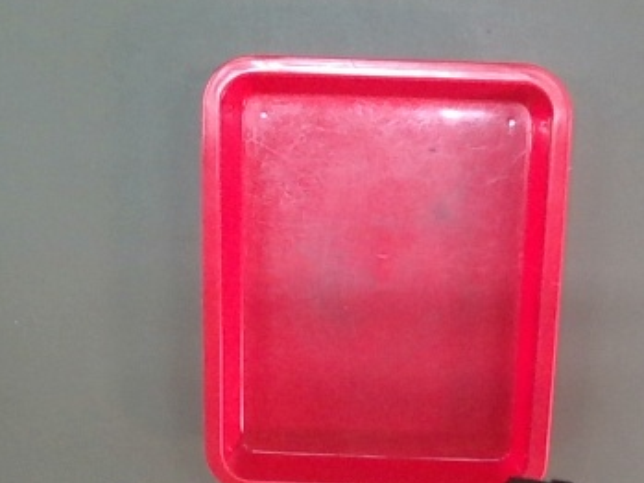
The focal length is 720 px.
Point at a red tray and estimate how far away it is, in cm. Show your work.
Position in the image: (386, 194)
Endpoints: (204, 274), (558, 285)
Size in the image = √((558 - 204)² + (285 - 274)²) = 354 px
Actual size ≈ 26.3 cm
Depth = focal length · actual size / size in the image = 720 · 26.3 / 354 = 53.5 cm
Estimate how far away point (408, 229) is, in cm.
55.0
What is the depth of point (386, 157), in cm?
54.1
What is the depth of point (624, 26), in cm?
52.4
